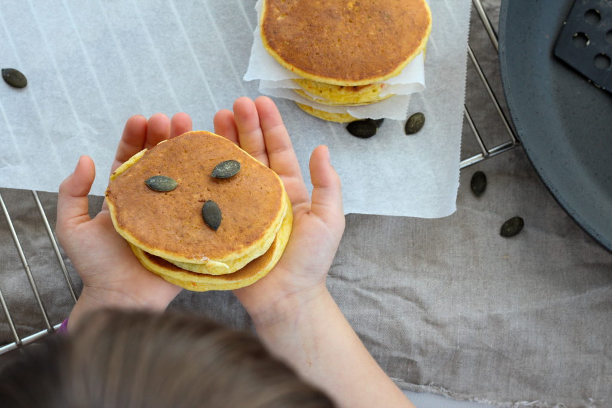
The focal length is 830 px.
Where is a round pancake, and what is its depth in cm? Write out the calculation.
Position in the image: (187, 199)
Edge pixels: (106, 194), (285, 209)
Apparent size = sqrt((285 - 106)^2 + (209 - 194)^2) = 180 px
Actual size: about 10.0 cm
Distance from the camera = focal length * actual size / apparent size = 830 * 10.0 / 180 = 46.1 cm
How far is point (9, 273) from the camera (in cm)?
57.5
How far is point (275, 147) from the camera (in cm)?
52.8
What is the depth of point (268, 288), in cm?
49.7
